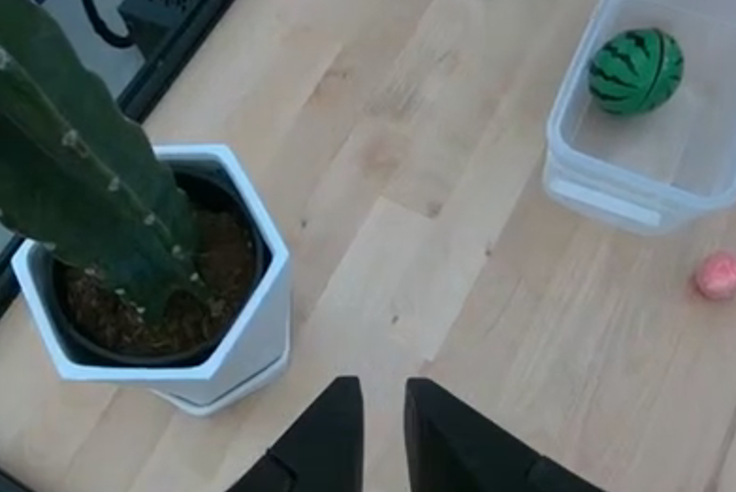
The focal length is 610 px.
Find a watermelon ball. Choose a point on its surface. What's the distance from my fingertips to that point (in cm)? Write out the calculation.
Where the fingertips would meet: at (388, 411), depth ≈ 11.0 cm
Watermelon ball: at (635, 70), depth ≈ 43.5 cm
Ahead = object depth - fingertip depth = 43.5 - 11.0 = 32.5 cm
Right of the fingertips ≈ 20.8 cm
Down from the fingertips ≈ -18.7 cm
Distance = √(ahead² + right² + down²) = √(32.5² + 20.8² + (-18.7)²) = 42.9 cm
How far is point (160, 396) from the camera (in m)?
0.427
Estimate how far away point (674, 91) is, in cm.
46.8
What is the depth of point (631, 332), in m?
0.415
